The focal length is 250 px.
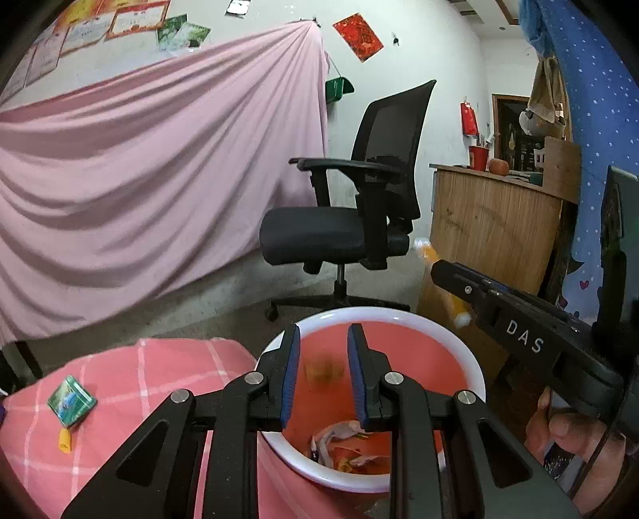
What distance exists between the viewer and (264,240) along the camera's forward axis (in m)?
0.663

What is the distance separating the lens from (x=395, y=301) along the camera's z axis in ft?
4.054

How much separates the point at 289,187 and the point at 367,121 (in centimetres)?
45.2

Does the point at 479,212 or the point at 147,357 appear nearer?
the point at 147,357

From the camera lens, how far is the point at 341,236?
627mm

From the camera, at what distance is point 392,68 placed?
3.977ft

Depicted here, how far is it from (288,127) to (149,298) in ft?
3.100

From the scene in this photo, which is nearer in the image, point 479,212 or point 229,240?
point 479,212

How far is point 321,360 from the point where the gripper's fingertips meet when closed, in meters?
0.252

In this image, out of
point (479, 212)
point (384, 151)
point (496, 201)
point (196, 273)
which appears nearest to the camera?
point (496, 201)

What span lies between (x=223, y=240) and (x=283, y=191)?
348 mm

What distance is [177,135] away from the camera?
711mm

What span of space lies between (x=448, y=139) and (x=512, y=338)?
2434 mm

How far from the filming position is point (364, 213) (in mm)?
540

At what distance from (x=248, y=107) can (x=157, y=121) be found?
1.268ft

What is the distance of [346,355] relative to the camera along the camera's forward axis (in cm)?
37.6

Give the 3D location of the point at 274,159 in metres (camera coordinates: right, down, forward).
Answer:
(-0.204, -0.480, 0.978)

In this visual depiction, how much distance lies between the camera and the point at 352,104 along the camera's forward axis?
45.38 inches

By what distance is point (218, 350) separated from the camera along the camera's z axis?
11.82 inches

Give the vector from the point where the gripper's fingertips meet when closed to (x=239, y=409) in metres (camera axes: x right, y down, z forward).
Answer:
(-0.023, 0.005, -0.071)

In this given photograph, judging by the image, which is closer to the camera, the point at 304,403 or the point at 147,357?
the point at 147,357

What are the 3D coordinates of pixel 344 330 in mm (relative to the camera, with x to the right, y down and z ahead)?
(35, 94, 366)

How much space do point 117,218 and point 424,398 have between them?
1.025 meters

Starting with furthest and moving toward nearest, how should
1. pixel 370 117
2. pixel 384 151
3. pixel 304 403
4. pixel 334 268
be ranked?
pixel 334 268
pixel 370 117
pixel 384 151
pixel 304 403

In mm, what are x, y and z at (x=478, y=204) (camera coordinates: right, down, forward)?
(436, -180, 563)

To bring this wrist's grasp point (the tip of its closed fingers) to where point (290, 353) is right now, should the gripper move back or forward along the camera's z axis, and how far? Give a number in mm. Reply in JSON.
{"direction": "back", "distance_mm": 39}

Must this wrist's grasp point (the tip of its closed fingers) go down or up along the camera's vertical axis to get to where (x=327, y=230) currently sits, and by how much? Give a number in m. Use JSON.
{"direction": "up", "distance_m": 0.141}
